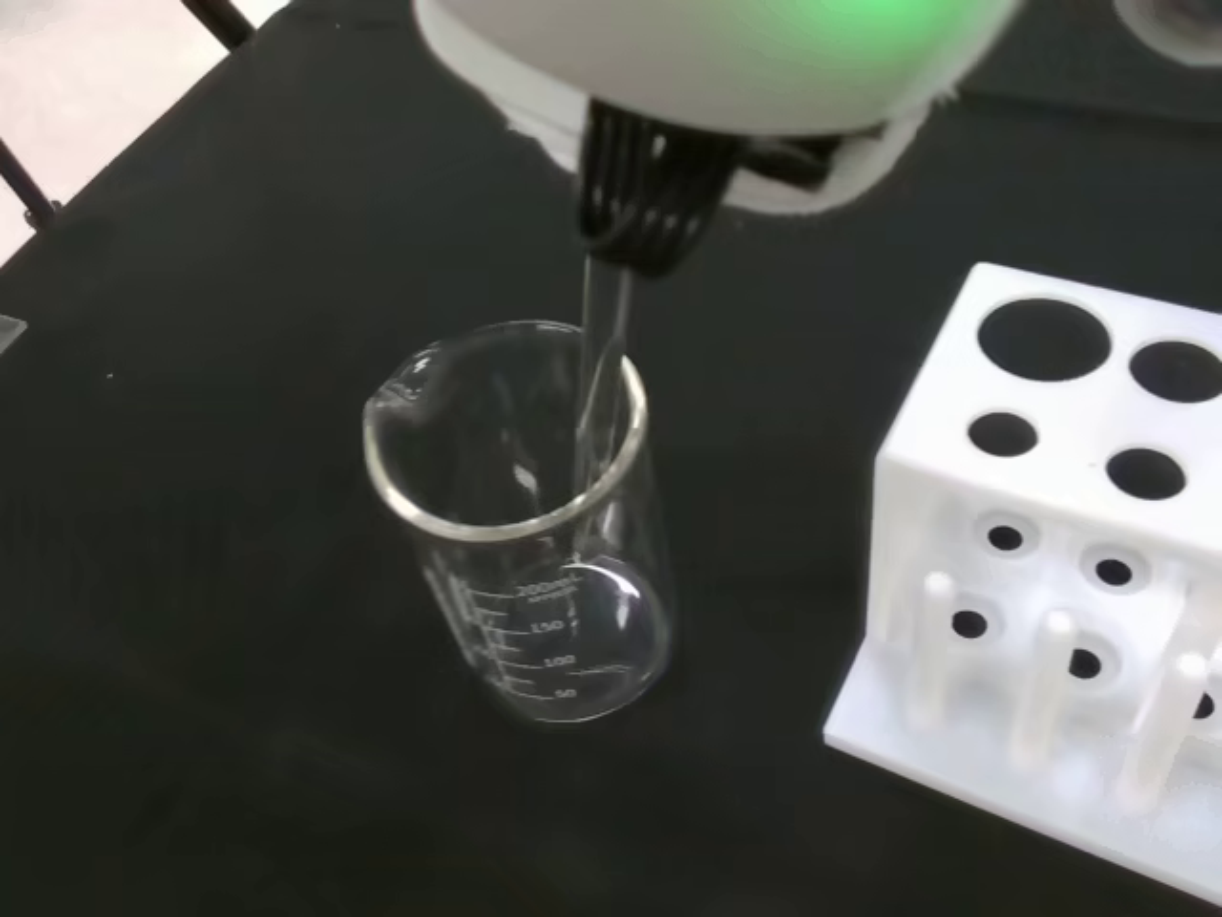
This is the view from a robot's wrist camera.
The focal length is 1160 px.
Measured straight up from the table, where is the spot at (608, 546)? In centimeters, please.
It's 7.5 centimetres up.
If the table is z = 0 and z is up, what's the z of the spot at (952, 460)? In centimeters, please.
Its height is 8.6 centimetres.
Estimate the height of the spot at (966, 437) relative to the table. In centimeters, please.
Its height is 8.6 centimetres.
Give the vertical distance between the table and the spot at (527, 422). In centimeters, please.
Its height is 7.2 centimetres.
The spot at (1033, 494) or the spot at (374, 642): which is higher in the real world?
The spot at (1033, 494) is higher.
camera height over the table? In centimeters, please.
The camera is at 30.0 centimetres.
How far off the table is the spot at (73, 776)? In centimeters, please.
It's 0.0 centimetres up.
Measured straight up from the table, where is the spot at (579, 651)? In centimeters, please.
It's 3.9 centimetres up.
